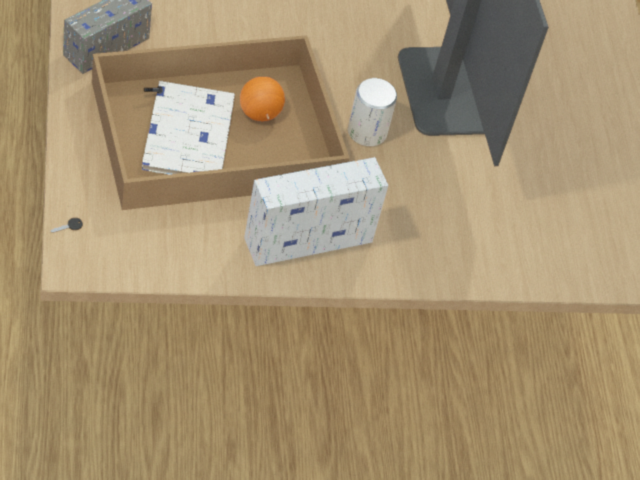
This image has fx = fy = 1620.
**Question:** Could you estimate how far the box at (314, 211) is from the camera?
Options: 2.70m | 8.55m | 4.80m | 15.22m
**Answer:** 2.70m

**Question:** is the camera less than 1.2m away from the surface at (286, 243)
Options: Yes | No
**Answer:** No

**Question:** How long would a straight line from the can at (372, 112) to the book at (188, 130) be?
Options: 0.90m | 0.54m | 0.33m | 0.20m
**Answer:** 0.33m

**Question:** I'd like the distance from the camera to the can at (372, 112).
Options: 6.01m | 2.89m
**Answer:** 2.89m

